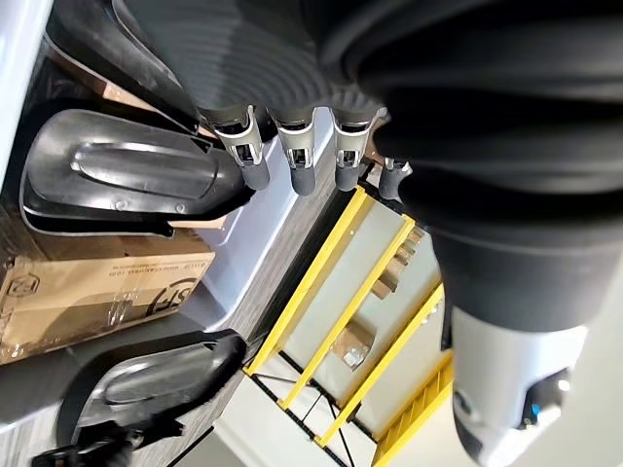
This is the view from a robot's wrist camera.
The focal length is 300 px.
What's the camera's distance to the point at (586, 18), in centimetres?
Approximately 3.7 centimetres.
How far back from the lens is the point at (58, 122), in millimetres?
Depth: 287 millimetres.
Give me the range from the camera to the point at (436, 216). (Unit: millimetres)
That's 63 millimetres.
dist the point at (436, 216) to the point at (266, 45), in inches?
It comes to 2.2 inches.
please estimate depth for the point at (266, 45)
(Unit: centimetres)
Roughly 7.1 centimetres.
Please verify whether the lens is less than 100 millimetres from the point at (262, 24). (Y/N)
Y
